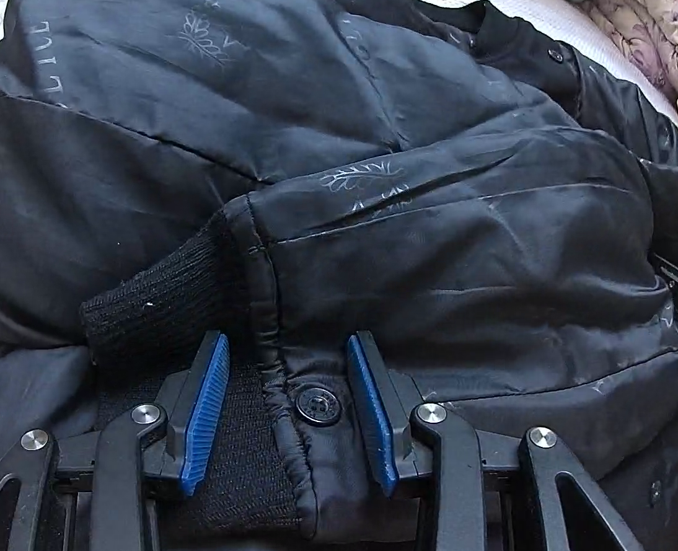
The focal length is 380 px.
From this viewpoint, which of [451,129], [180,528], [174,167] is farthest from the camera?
[451,129]

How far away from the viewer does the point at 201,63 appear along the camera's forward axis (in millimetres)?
108

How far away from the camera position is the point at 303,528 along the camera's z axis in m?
0.080

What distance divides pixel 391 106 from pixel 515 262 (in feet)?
0.240

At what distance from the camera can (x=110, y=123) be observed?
9.0cm

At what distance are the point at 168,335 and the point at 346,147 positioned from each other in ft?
0.266

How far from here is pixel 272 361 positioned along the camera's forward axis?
0.340 feet

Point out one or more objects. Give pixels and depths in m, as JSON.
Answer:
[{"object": "snap button", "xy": [319, 406], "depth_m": 0.099}, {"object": "large black padded jacket", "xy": [297, 124], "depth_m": 0.119}, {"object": "knit cuff", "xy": [167, 297], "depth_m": 0.094}]

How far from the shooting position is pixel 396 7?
0.194 meters

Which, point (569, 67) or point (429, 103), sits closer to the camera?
point (429, 103)

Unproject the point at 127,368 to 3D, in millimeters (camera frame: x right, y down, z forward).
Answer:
(-62, 29, 99)

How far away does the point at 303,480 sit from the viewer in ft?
0.279

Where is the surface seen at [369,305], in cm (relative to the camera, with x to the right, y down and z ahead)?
(0.9, 0.8, 10.8)

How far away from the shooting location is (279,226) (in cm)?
9.7

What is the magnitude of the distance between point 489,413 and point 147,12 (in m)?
0.184

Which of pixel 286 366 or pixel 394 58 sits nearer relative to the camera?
pixel 286 366

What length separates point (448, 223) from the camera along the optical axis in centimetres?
11.2

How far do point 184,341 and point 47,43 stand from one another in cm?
11.5
